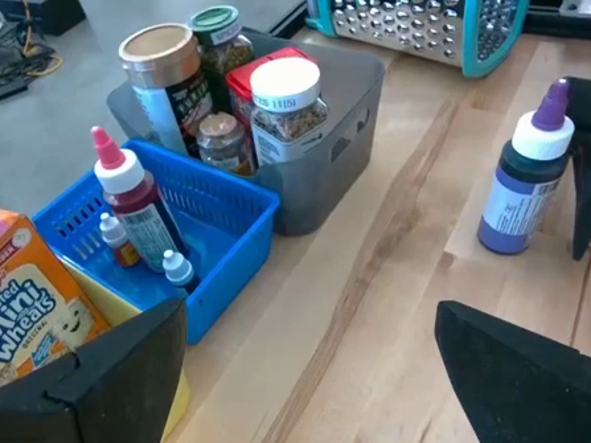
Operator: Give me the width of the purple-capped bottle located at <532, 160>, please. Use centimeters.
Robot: 3.3cm wide.
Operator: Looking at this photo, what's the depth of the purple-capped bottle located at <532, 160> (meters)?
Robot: Approximately 0.230m.
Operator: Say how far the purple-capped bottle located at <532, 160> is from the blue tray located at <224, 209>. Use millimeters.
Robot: About 203mm.
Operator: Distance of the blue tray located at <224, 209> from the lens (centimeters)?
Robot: I'd estimate 32.6cm.
